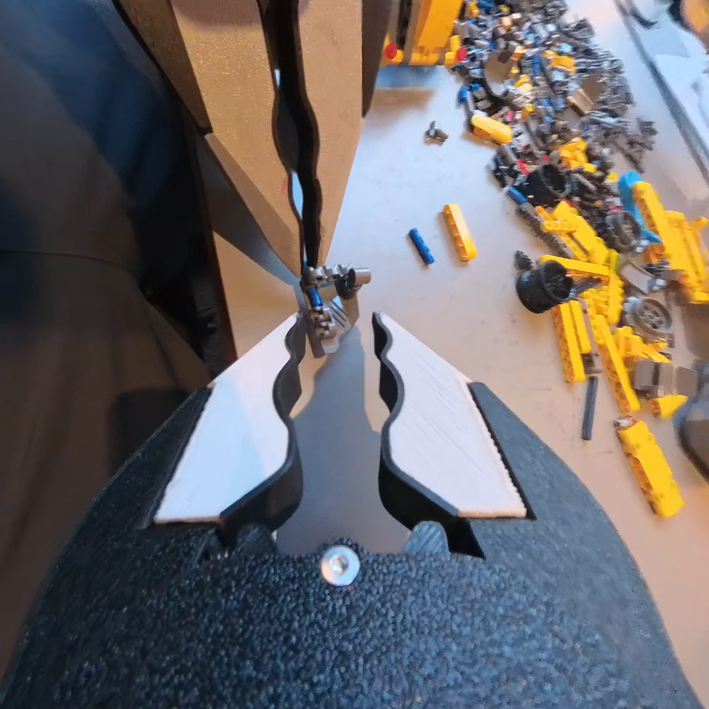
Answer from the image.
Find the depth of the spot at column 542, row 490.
The camera is 69 millimetres from the spot at column 542, row 490.
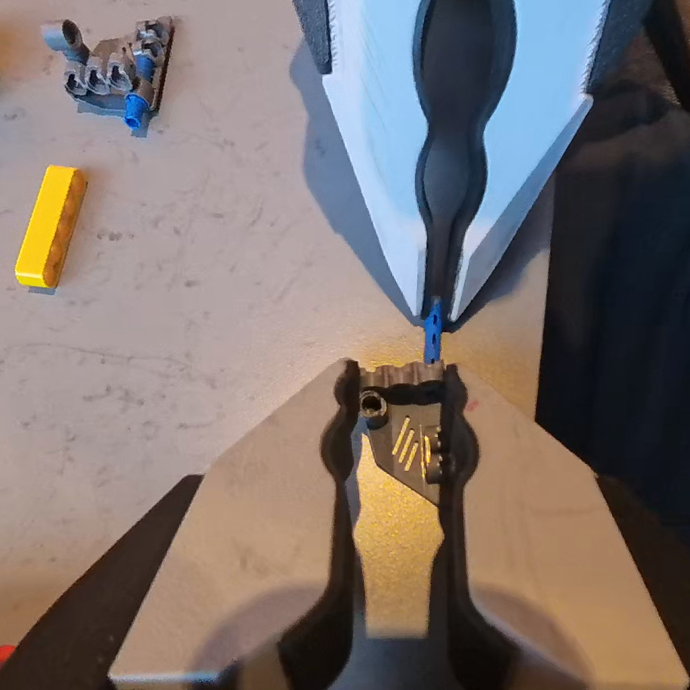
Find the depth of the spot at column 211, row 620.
The camera is 68 millimetres from the spot at column 211, row 620.
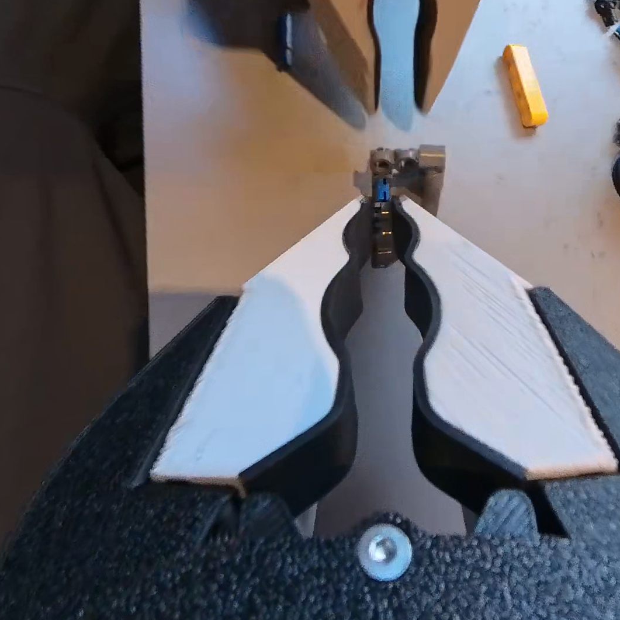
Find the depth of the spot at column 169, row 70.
The camera is 165 millimetres from the spot at column 169, row 70.
